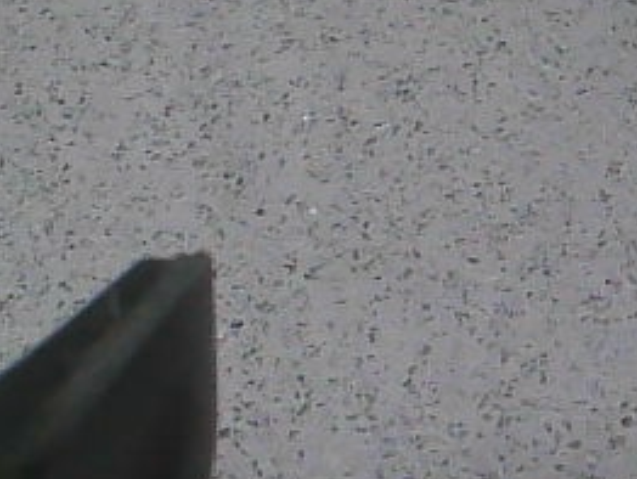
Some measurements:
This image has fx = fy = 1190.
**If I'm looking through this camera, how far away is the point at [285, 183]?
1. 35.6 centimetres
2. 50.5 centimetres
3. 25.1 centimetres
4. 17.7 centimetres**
1. 35.6 centimetres

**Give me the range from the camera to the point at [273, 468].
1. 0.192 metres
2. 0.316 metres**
2. 0.316 metres

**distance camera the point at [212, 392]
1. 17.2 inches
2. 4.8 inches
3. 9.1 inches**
2. 4.8 inches

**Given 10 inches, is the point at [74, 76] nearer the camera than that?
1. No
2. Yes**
1. No

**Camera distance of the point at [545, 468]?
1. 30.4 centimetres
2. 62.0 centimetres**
1. 30.4 centimetres

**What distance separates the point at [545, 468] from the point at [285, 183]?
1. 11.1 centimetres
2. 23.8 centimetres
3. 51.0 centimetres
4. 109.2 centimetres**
1. 11.1 centimetres

